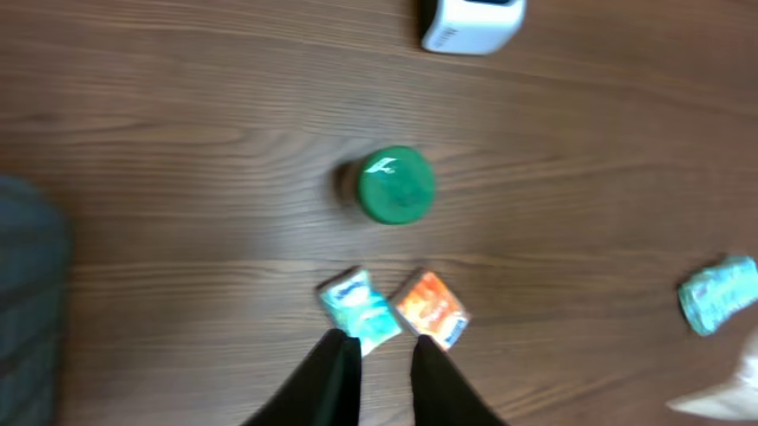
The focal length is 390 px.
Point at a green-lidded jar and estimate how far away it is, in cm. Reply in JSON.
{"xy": [393, 182], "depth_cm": 31.4}
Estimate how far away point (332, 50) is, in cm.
38.4
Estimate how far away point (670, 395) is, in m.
0.534
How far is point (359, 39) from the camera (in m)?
0.393
